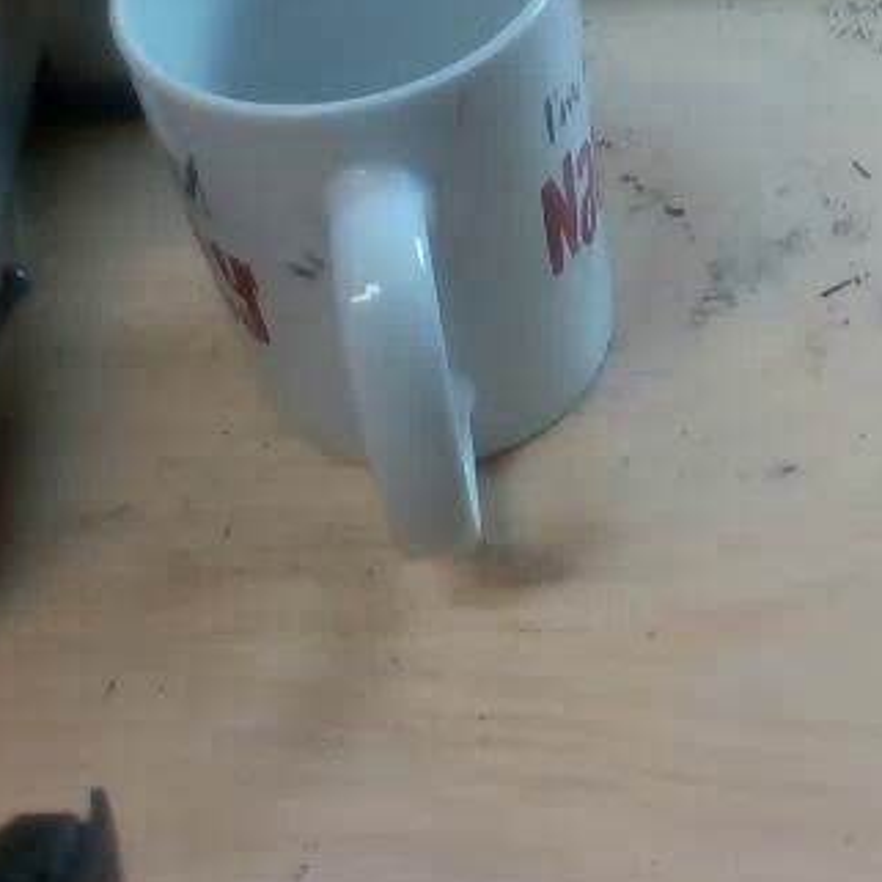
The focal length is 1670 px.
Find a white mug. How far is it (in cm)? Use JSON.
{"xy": [355, 56], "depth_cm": 34.2}
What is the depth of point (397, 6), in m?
0.334
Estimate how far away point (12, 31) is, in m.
0.392
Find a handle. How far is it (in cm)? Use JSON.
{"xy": [410, 399], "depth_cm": 27.5}
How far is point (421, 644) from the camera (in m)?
0.326
